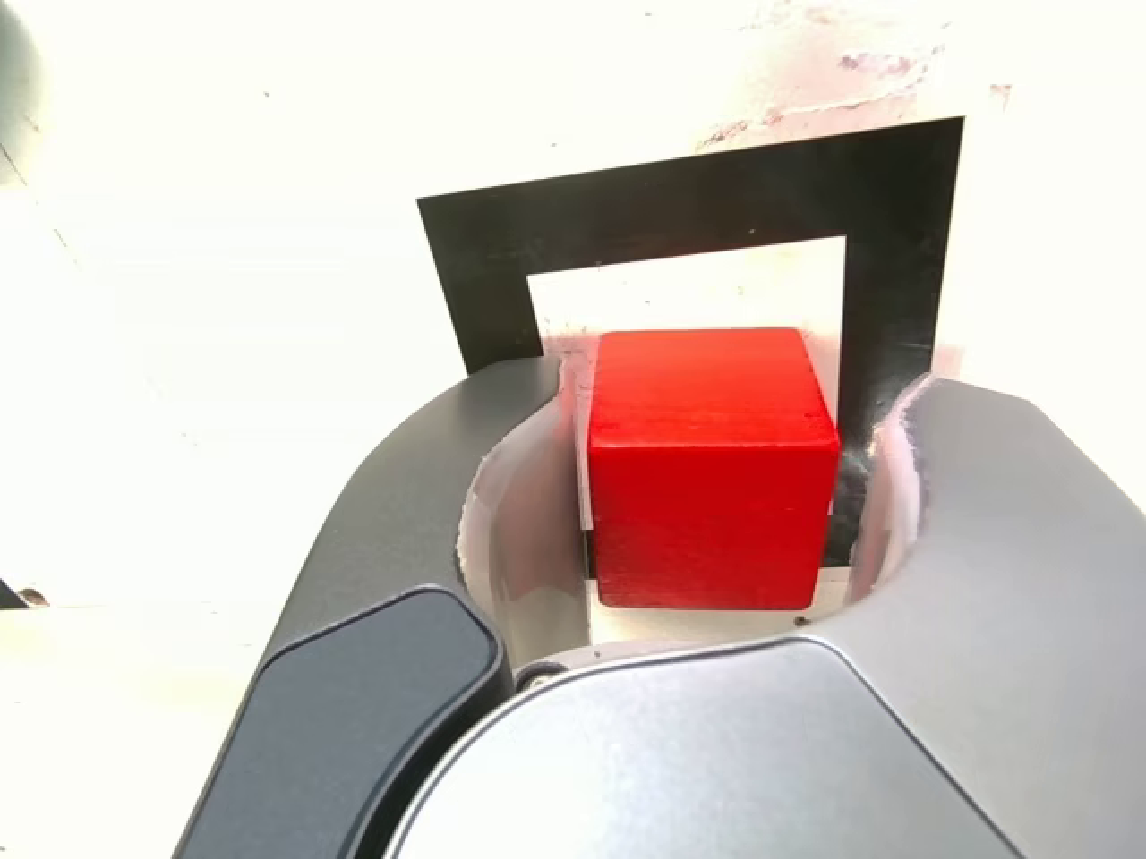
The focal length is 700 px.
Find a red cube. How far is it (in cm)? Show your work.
Pixel: (713, 442)
Opposite edges: (590, 469), (835, 469)
Span in pixels = 835 - 590 = 245 px
Actual span ~ 3.9 cm
Depth = focal length * actual span / span in pixels = 700 * 3.9 / 245 = 11.1 cm
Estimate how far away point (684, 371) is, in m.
0.13
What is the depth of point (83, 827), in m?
0.32
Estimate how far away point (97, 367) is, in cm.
16.5
